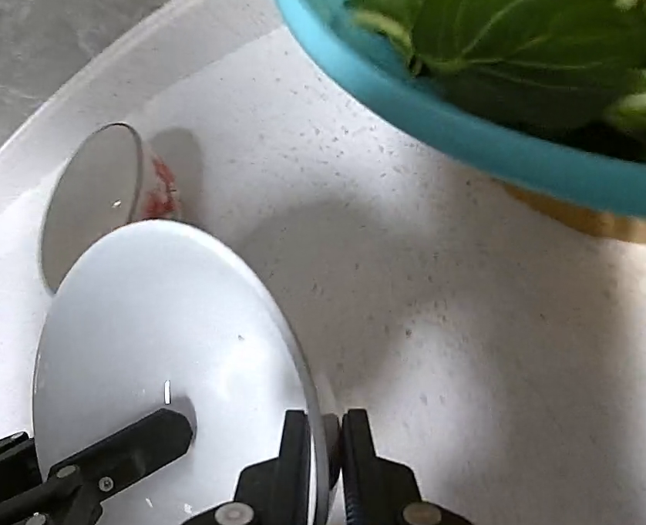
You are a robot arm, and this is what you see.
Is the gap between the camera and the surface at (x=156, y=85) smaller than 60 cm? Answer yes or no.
yes

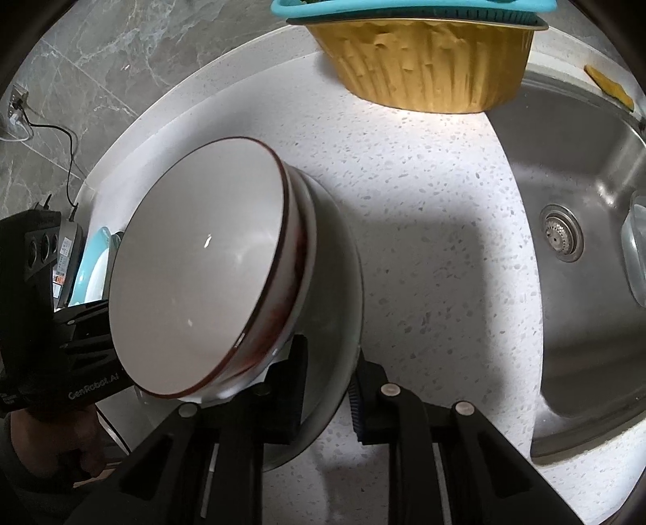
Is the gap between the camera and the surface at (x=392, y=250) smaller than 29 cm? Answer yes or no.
yes

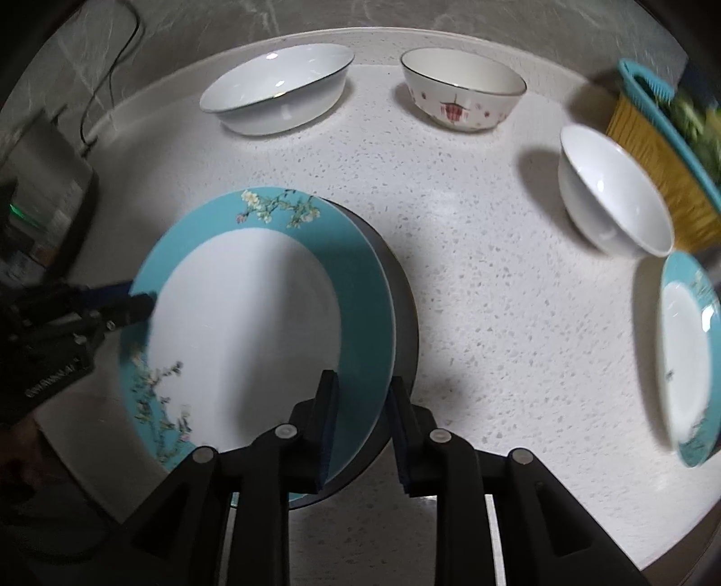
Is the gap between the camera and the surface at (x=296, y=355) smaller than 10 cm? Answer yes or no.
no

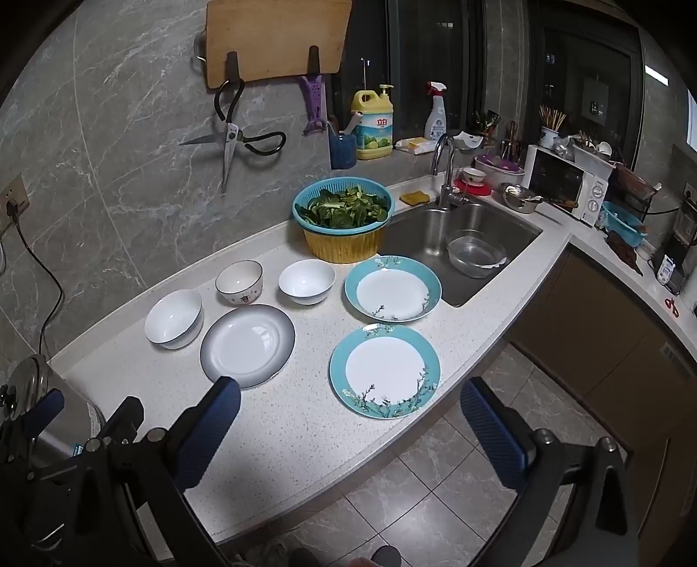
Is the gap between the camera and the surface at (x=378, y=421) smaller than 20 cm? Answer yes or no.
no

